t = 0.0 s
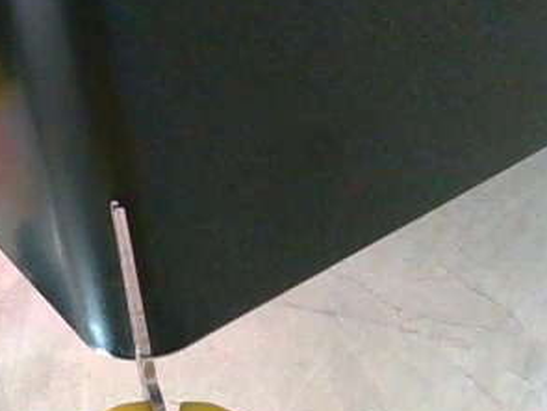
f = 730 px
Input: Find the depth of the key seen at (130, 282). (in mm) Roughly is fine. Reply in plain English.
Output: Close to 95 mm.
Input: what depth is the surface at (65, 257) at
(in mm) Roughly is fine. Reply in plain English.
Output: Roughly 103 mm from the viewpoint.
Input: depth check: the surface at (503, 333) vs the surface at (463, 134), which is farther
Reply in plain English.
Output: The surface at (503, 333) sits farther back.
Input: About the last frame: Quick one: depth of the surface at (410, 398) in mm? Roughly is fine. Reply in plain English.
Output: Close to 257 mm.
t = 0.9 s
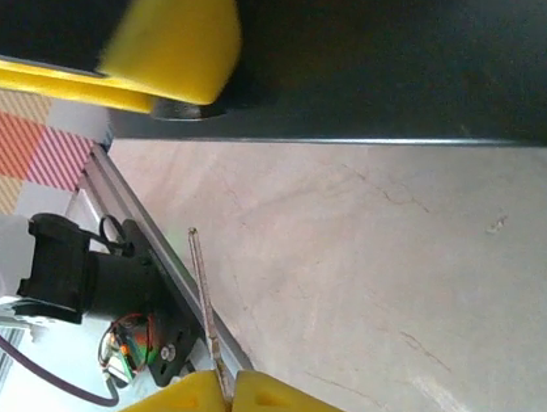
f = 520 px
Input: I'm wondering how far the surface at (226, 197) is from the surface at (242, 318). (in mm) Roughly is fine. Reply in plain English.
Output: About 105 mm apart.
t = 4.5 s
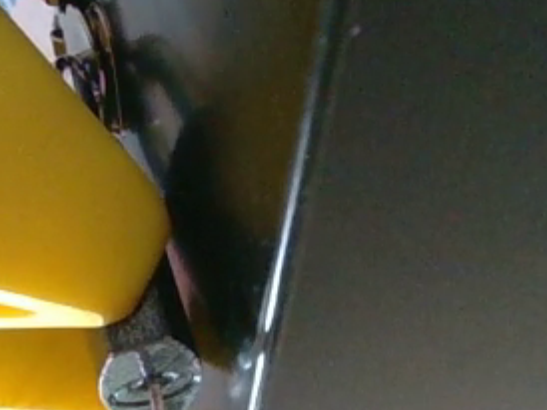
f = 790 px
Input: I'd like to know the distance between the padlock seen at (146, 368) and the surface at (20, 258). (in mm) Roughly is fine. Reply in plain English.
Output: 20 mm or so.
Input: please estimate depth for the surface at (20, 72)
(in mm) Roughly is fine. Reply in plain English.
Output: 76 mm or so.
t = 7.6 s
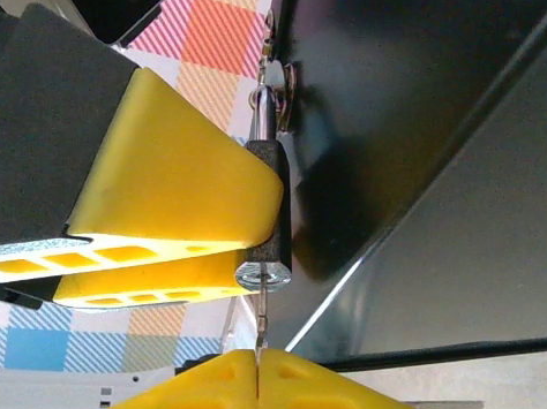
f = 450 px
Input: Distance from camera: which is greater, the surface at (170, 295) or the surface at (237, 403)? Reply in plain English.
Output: Farther: the surface at (170, 295)
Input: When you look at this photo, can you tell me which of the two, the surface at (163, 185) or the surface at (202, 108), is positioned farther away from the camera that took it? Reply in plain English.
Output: My answer is the surface at (202, 108).
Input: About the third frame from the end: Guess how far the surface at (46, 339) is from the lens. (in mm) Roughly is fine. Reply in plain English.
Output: Looks like 698 mm.
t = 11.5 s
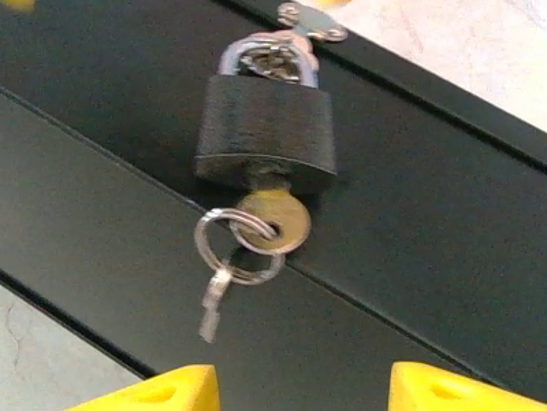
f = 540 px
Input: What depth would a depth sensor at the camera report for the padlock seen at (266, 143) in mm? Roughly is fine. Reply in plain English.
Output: I'd estimate 122 mm.
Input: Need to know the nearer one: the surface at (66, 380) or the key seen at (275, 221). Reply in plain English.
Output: Should be the key seen at (275, 221).
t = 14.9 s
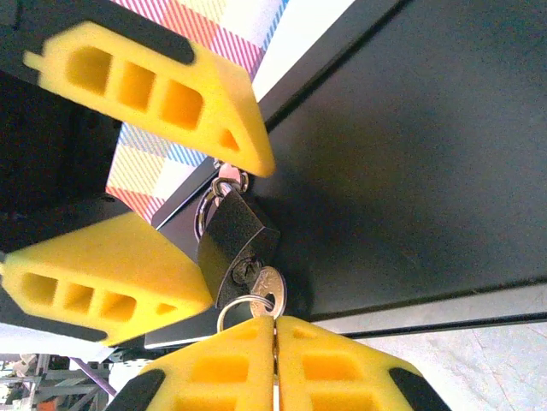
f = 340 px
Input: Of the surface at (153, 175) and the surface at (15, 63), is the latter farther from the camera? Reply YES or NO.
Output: NO
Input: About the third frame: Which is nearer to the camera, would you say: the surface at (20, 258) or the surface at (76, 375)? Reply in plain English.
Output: Closer: the surface at (20, 258)
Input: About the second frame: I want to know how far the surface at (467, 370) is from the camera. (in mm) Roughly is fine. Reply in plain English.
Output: I'd estimate 249 mm.
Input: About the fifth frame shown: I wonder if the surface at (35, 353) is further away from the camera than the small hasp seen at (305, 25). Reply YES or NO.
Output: YES
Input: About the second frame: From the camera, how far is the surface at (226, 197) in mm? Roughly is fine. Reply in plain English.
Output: That's 433 mm.
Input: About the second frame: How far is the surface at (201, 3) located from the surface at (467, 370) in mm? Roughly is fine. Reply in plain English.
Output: approx 220 mm
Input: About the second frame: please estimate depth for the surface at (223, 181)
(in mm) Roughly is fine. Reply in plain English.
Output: Looks like 444 mm.
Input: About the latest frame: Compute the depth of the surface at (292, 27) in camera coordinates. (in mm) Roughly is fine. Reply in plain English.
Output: I'd say 507 mm.
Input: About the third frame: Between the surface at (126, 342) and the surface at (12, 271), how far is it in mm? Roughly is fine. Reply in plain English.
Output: That's roughly 15 mm.
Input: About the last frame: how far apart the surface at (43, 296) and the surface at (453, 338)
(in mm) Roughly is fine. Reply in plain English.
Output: Looks like 234 mm.
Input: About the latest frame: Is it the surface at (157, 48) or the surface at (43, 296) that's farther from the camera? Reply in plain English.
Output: That would be the surface at (43, 296).
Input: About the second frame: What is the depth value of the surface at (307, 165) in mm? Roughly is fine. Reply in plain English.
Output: Maybe 366 mm.
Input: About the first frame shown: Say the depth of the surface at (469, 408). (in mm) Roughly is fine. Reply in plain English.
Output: Close to 243 mm.
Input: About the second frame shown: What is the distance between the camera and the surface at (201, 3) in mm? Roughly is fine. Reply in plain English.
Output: I'd say 92 mm.
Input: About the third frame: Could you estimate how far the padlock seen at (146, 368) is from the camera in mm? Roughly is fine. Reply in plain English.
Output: 84 mm from the camera.
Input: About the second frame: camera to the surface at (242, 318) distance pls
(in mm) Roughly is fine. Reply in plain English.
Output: It's about 382 mm away.
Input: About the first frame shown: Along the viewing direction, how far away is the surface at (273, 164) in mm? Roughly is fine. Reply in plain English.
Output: Somewhere near 102 mm.
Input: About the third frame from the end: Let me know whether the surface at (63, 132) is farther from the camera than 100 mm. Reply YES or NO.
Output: NO
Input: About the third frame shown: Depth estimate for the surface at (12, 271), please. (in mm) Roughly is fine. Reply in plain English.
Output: About 72 mm from the camera.
